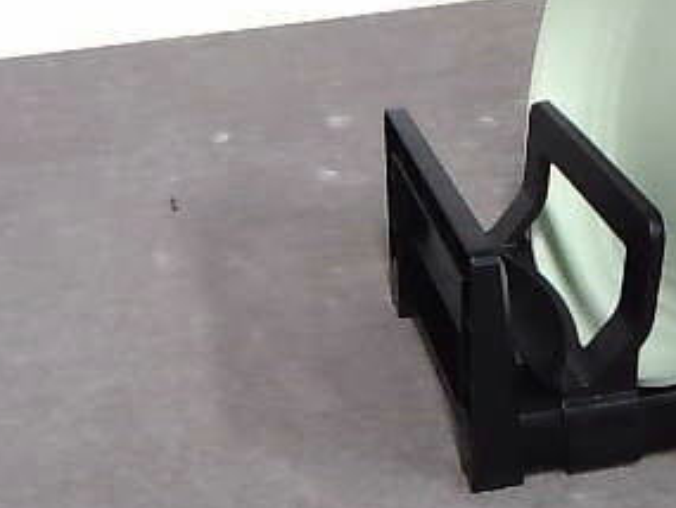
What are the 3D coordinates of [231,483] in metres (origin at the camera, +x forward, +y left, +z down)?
(0.330, 0.033, 0.071)

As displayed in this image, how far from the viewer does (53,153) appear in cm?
58.6

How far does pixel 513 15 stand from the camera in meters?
0.73

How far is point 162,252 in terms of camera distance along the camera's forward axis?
47.3 cm

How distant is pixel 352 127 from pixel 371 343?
0.21m

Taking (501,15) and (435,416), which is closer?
(435,416)

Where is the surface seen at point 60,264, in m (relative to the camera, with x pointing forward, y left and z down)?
(0.468, 0.121, 0.005)

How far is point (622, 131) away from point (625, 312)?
0.10 m

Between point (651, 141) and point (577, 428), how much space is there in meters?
0.12

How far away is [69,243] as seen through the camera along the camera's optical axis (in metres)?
0.49

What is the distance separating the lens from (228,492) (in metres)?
0.33

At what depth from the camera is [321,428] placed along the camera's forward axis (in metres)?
0.35

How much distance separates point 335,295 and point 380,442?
9.7 centimetres

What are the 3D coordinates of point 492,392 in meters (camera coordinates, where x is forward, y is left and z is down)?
(0.310, -0.045, 0.040)

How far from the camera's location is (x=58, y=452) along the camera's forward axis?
0.35 metres

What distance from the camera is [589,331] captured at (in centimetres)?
36.6

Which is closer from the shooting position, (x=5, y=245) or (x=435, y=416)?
(x=435, y=416)

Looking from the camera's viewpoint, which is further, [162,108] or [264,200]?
[162,108]

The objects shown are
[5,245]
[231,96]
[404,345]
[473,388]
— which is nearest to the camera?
[473,388]

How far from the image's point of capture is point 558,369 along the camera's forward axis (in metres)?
0.34

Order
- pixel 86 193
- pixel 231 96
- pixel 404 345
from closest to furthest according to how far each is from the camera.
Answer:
pixel 404 345 → pixel 86 193 → pixel 231 96

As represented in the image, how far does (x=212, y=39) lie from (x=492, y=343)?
0.49 m

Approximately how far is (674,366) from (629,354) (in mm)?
14
